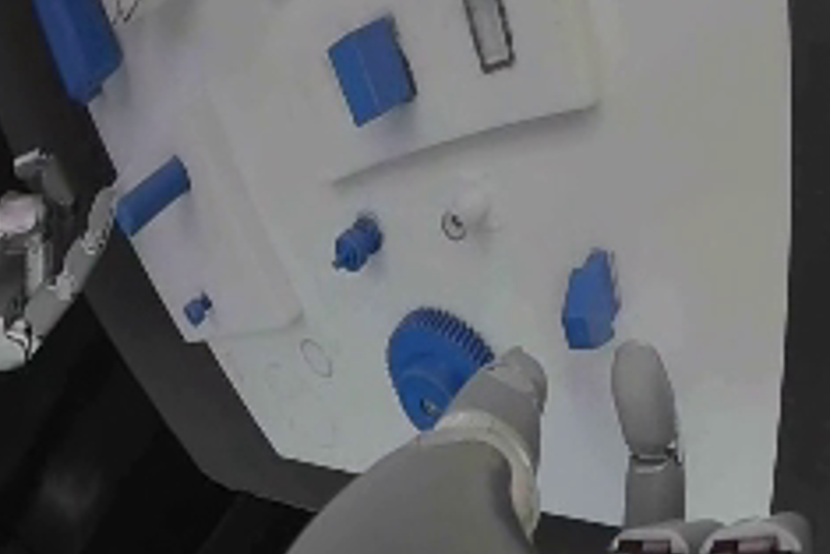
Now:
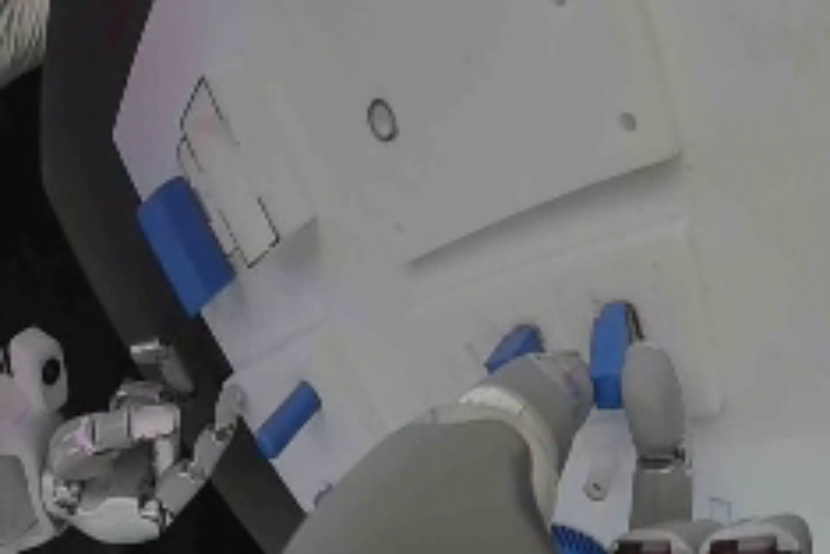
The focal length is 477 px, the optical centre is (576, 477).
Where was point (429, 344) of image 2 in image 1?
[287, 70]
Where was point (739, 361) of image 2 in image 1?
[618, 40]
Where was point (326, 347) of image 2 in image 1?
[199, 115]
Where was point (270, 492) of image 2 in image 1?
[160, 336]
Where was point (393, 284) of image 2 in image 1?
[261, 16]
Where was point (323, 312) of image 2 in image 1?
[197, 74]
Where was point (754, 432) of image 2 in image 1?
[637, 138]
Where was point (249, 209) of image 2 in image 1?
out of view
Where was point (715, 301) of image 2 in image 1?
out of view
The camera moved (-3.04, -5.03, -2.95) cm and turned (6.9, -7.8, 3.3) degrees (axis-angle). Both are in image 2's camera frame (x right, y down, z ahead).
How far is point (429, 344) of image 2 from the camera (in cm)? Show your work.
Match in image 1: (287, 70)
Lens distortion: too large to triangulate
Estimated depth ≈ 18.3 cm
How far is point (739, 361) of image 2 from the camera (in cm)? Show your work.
Match in image 1: (618, 40)
Lens distortion: too large to triangulate
Estimated depth ≈ 14.3 cm
